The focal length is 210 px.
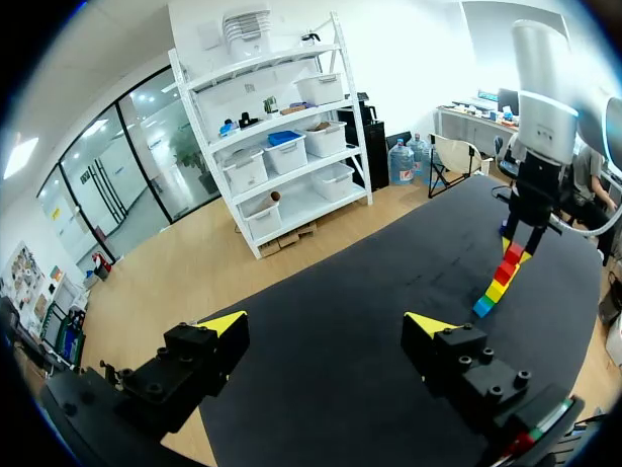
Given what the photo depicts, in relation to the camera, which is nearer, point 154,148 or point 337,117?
point 337,117

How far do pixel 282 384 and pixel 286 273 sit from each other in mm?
1220

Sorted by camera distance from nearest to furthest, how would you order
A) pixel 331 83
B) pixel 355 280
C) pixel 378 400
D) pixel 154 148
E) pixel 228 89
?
1. pixel 378 400
2. pixel 355 280
3. pixel 331 83
4. pixel 228 89
5. pixel 154 148

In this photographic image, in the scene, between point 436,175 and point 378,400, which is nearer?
point 378,400

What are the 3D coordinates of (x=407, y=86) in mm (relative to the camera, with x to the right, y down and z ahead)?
(1110, -1767, 1908)

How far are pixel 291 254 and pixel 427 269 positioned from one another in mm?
1297

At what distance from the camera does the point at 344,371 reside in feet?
1.02

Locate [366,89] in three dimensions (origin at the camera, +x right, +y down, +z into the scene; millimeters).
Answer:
(562, -1528, 1829)

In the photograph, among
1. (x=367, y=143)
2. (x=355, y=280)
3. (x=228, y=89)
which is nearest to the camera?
(x=355, y=280)

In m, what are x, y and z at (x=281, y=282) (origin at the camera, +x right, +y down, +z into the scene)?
(-0.072, 0.118, 0.507)

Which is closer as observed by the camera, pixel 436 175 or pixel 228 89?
pixel 228 89

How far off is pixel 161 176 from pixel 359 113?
2596 millimetres

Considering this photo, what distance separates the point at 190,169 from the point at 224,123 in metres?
1.36

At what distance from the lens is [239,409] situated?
27.9 centimetres

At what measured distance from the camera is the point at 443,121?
7.269ft

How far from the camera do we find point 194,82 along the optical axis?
0.94 metres

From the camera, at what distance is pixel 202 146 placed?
3.706ft

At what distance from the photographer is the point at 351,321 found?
0.39 m

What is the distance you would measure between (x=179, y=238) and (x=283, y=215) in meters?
1.53

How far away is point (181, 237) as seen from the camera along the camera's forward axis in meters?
2.31

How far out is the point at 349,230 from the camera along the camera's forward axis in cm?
170.7

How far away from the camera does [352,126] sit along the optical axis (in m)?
1.66

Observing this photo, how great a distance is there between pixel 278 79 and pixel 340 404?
198.6cm
